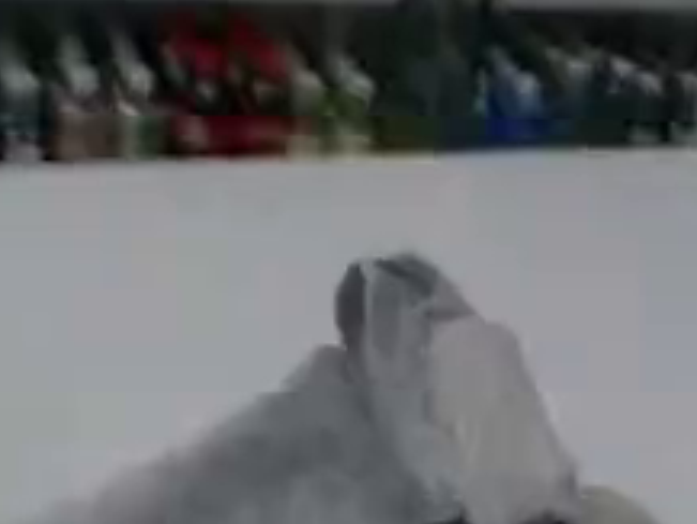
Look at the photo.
Let me know the depth of pixel (x=62, y=480).

It's roughly 36.6 cm from the lens.

How far away does pixel (x=20, y=445) sit from the point where this was shot?

Around 38.1 cm.

Depth estimate for pixel (x=370, y=8), please.

Approximately 149.9 cm.

How much distance lies between pixel (x=624, y=258) and pixel (x=62, y=480), point to point?

32.6 cm

How much extra distance from the camera does pixel (x=624, y=258) have compared with pixel (x=59, y=512)?

That's about 22.1 cm.

